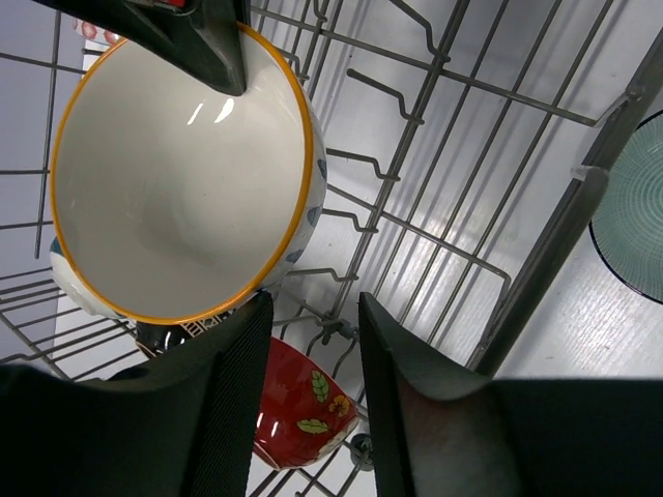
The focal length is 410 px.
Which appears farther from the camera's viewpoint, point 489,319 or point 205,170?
point 489,319

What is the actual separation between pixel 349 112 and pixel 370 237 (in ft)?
0.355

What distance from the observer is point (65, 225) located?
0.532 ft

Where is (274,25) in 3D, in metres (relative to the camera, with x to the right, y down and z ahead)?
(-0.050, -0.202, 0.360)

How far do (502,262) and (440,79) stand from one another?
14.7 centimetres

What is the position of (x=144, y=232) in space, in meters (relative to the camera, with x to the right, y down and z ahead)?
(-0.085, -0.009, 0.185)

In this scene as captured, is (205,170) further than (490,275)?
No

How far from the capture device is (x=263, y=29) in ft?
1.203

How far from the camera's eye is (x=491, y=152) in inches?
11.70

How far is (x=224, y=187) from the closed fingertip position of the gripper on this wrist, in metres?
0.076

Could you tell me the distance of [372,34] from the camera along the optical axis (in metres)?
0.324

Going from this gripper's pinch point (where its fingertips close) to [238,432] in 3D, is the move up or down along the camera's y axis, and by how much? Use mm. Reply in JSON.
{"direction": "down", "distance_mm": 25}

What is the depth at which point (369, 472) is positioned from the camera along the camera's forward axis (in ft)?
1.294

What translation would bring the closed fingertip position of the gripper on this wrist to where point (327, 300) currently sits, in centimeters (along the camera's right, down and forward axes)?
(0.4, 3.0, 24.0)

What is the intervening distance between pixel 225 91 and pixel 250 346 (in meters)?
0.114

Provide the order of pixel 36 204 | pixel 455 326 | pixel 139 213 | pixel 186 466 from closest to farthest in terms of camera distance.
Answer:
1. pixel 186 466
2. pixel 139 213
3. pixel 455 326
4. pixel 36 204

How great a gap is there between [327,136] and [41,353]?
324mm

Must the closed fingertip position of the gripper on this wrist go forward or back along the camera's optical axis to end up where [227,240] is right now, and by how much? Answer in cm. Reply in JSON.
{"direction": "forward", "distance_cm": 3.7}

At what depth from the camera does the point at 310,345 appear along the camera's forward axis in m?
0.401

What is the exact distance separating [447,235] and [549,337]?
0.352 ft

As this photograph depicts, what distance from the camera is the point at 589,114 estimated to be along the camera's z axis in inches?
10.42

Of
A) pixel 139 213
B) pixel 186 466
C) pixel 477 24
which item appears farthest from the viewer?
pixel 477 24

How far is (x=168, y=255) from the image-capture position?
0.605 feet

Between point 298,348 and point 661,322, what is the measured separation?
297 millimetres

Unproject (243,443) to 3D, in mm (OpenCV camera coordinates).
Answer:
(-22, 48, 101)

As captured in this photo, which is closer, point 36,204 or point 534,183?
point 534,183

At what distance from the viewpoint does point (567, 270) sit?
0.289 metres
